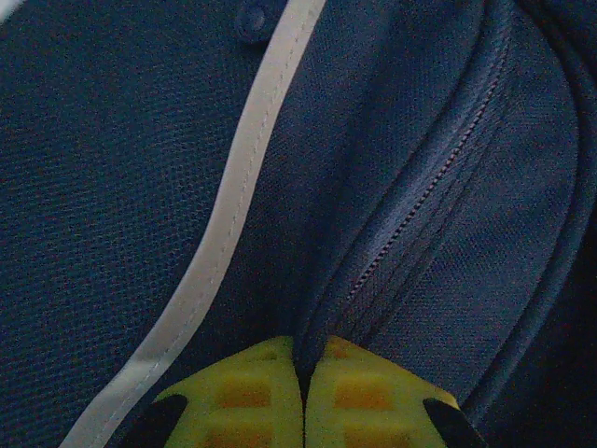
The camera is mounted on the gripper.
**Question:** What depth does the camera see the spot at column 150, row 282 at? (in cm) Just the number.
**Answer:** 9.1

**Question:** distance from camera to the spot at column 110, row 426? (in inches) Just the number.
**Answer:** 3.2

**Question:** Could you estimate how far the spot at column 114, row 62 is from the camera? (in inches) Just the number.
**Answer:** 4.3

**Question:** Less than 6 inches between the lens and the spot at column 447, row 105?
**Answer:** Yes

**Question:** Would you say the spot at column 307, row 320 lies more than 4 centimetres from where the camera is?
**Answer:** Yes

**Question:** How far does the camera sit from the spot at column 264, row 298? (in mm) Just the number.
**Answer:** 102

